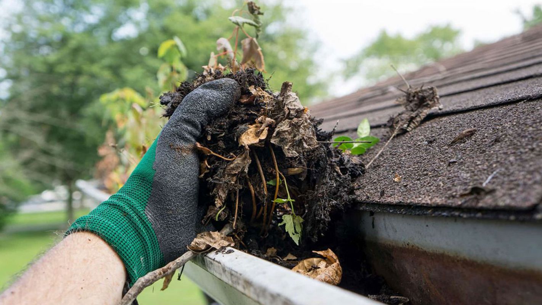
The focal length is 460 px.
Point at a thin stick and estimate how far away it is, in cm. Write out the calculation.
Location: (276, 187)
Edge pixels: (266, 233), (270, 145)
Size in pixels = √((270 − 266)² + (233 − 145)²) = 88 px
Real size ≈ 7.2 cm
Distance = focal length × real size ÷ size in pixels = 460 × 7.2 ÷ 88 = 37.6 cm
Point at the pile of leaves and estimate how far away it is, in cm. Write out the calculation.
Location: (269, 166)
Edge pixels: (201, 75), (321, 236)
Size in pixels = √((321 − 201)² + (236 − 75)²) = 201 px
Real size ≈ 16.5 cm
Distance = focal length × real size ÷ size in pixels = 460 × 16.5 ÷ 201 = 37.8 cm
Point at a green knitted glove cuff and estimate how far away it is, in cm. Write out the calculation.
Location: (128, 222)
Edge pixels: (130, 284), (155, 141)
Size in pixels = √((155 − 130)² + (284 − 141)²) = 145 px
Real size ≈ 11.3 cm
Distance = focal length × real size ÷ size in pixels = 460 × 11.3 ÷ 145 = 35.8 cm
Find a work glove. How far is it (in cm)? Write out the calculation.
Location: (162, 189)
Edge pixels: (128, 280), (222, 78)
Size in pixels = √((222 − 128)² + (280 − 78)²) = 223 px
Real size ≈ 17.8 cm
Distance = focal length × real size ÷ size in pixels = 460 × 17.8 ÷ 223 = 36.7 cm
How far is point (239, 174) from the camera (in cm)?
36.6
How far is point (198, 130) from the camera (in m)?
0.379
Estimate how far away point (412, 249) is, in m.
0.315
